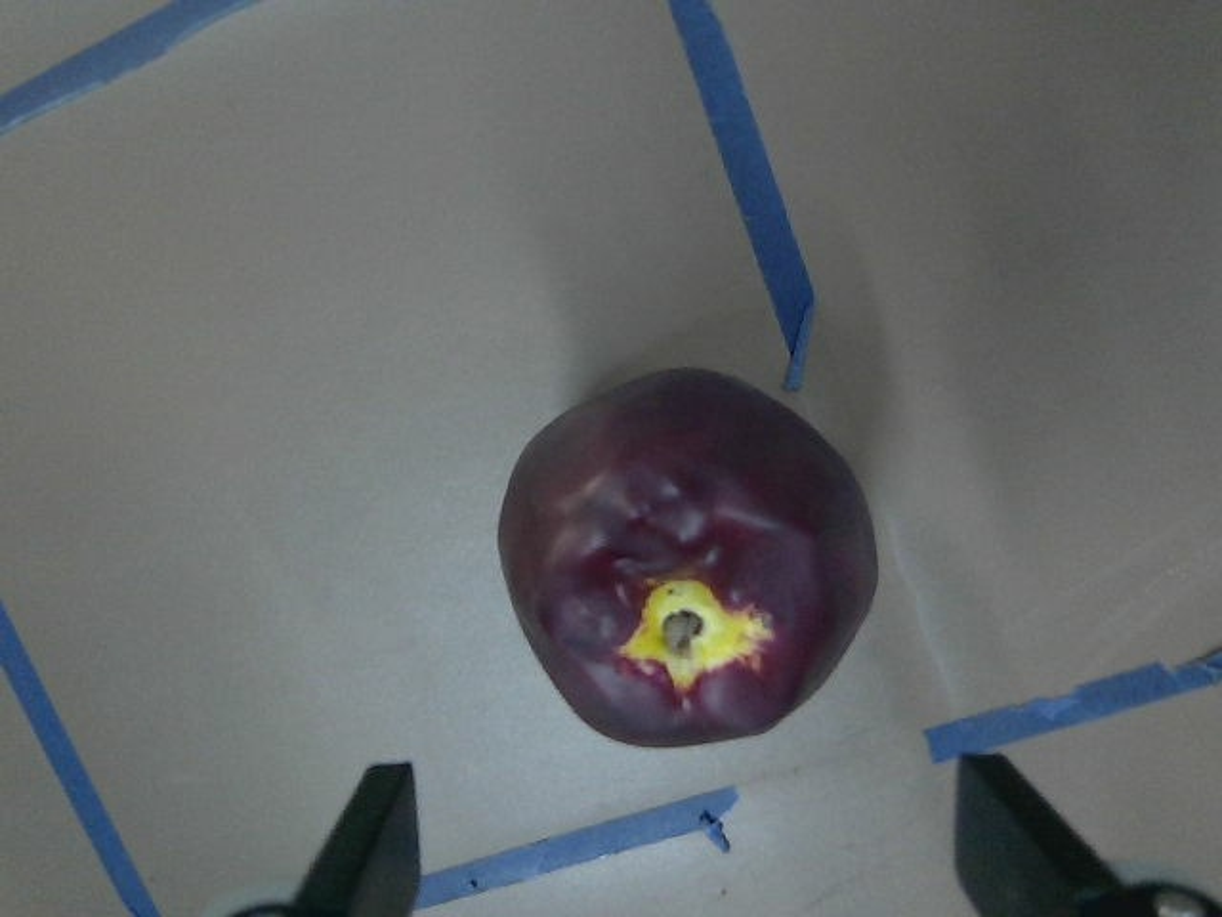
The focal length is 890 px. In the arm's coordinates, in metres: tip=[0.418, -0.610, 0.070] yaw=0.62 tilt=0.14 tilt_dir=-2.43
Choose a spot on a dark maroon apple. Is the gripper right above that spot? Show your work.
Dark maroon apple: pixel (690, 562)
Going straight down, the gripper lands at: (700, 647)
Offset right in the image ≈ 0.003 m
Offset up in the image ≈ 0.040 m
Image right, in the arm's axes = (cos(yaw), sin(yaw)) = (cos(0.62), sin(0.62)) = (0.814, 0.581)
Image up, in the arm's axes = (-sin(yaw), cos(yaw)) = (-0.581, 0.814)
Move = offset right * image right + offset up * image up = 0.003 * (0.814, 0.581) + 0.040 * (-0.581, 0.814) = (-0.021, 0.034) m
Target = tip + move = (0.418, -0.610) + (-0.021, 0.034) = (0.397, -0.576) m
Length of the move = sqrt((-0.021)^2 + 0.034^2) = 0.040 m
Lined up (within 0.02 m)? 0.040 >= 0.02, so no
